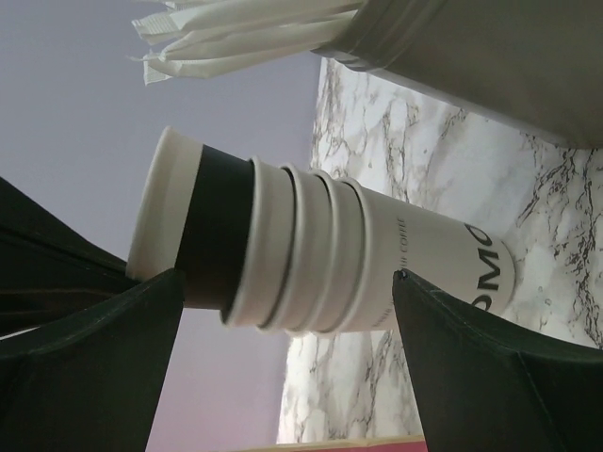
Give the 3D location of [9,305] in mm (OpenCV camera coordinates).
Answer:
(-100, 26, 124)

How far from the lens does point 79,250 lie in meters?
0.134

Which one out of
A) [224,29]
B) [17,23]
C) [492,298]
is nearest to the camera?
[224,29]

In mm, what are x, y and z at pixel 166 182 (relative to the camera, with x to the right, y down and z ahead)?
(-54, -19, 144)

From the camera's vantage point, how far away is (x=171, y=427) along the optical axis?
1.536ft

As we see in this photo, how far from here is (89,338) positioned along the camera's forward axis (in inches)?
3.26

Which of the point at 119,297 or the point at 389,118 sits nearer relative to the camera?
the point at 119,297

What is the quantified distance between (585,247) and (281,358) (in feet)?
1.380

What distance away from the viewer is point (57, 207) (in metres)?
0.430

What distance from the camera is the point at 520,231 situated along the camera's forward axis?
22.2 cm

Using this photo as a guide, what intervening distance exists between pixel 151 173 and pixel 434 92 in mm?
123

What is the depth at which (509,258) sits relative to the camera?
222mm

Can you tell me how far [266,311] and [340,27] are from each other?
0.378ft

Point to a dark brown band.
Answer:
[215,236]

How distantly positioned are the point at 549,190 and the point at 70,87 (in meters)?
0.504

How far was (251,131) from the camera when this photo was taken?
1.727 ft

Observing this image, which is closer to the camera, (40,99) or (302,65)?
(40,99)

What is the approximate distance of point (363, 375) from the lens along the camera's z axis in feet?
1.139
